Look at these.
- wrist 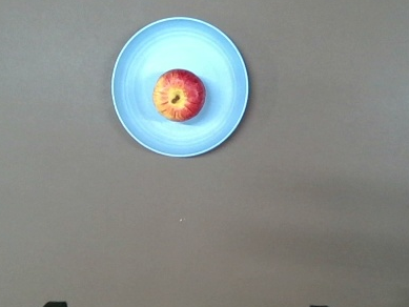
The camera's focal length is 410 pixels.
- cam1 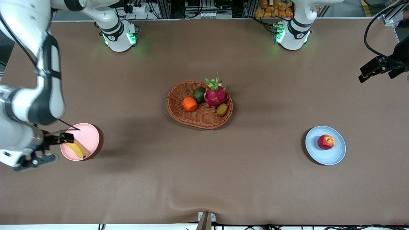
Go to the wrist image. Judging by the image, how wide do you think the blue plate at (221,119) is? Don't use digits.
One hundred ninety-nine millimetres.
